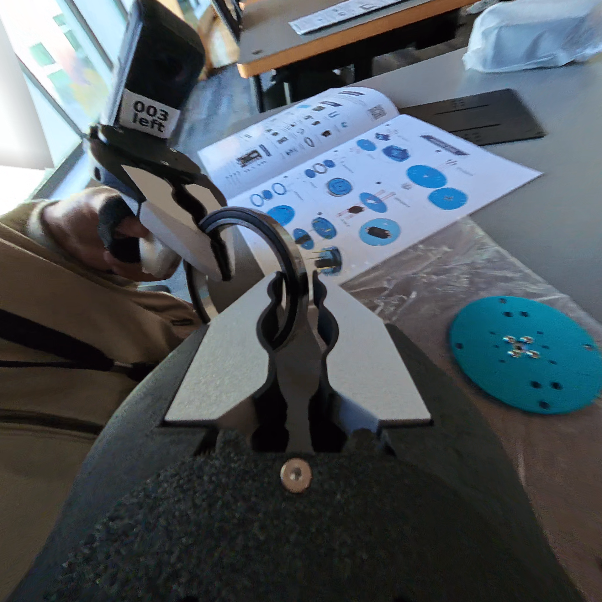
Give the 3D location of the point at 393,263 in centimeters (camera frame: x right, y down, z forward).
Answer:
(8.4, -3.4, 23.0)

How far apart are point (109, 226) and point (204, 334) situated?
13.3 centimetres

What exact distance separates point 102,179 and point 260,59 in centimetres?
83.9

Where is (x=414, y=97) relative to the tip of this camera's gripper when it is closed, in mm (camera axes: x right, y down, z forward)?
(177, -303, 242)

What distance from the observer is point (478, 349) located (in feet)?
0.554

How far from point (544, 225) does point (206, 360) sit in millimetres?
288

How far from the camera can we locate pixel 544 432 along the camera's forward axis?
0.142 meters

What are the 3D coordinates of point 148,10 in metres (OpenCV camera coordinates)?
(-0.091, -0.174, 0.152)

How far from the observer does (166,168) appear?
19.4cm

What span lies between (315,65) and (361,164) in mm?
705

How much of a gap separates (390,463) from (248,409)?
36mm

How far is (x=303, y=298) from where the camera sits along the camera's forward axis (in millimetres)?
137

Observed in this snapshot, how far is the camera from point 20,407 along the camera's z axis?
15.6 cm

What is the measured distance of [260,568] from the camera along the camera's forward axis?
39 millimetres

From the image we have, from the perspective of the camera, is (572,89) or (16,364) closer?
(16,364)

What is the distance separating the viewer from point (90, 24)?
2.543 m

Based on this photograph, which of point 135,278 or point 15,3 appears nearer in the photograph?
point 135,278

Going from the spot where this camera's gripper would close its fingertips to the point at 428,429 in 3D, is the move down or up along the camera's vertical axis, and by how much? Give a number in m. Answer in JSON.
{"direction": "down", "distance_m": 0.046}

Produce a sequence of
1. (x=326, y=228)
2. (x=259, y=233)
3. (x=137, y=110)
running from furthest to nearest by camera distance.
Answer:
(x=326, y=228) → (x=137, y=110) → (x=259, y=233)

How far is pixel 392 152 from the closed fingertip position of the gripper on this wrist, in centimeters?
27.0

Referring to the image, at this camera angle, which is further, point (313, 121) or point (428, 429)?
point (313, 121)

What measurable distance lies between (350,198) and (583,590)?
0.313m

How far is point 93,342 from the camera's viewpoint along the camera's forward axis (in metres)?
0.205

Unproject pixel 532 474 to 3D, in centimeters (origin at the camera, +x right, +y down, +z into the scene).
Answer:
(12.2, 9.2, 13.3)

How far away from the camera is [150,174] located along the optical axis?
0.579 ft

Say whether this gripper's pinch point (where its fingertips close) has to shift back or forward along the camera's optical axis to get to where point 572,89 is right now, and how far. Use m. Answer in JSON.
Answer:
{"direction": "forward", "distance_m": 0.163}

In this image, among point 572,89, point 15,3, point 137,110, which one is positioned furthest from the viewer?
point 15,3
